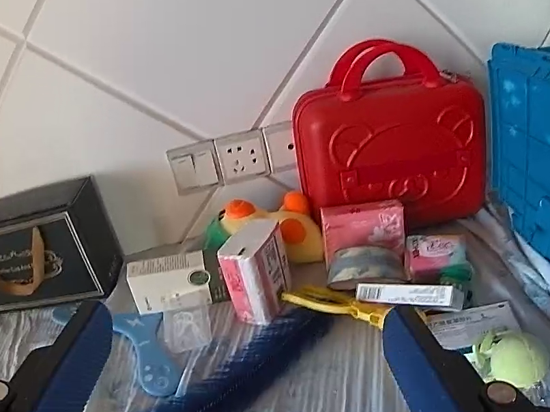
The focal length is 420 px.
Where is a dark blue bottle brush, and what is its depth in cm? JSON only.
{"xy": [225, 376], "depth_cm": 44.6}
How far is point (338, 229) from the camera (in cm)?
56.6
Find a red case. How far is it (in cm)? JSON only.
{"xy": [389, 157], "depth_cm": 57.4}
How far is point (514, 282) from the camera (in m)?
0.469
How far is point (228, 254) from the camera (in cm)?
50.7
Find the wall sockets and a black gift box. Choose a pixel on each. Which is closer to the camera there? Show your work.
Wall sockets: at (232, 157), depth ≈ 71.7 cm
Black gift box: at (34, 246), depth ≈ 60.1 cm
Comparison: 60.1 < 71.7
Answer: black gift box
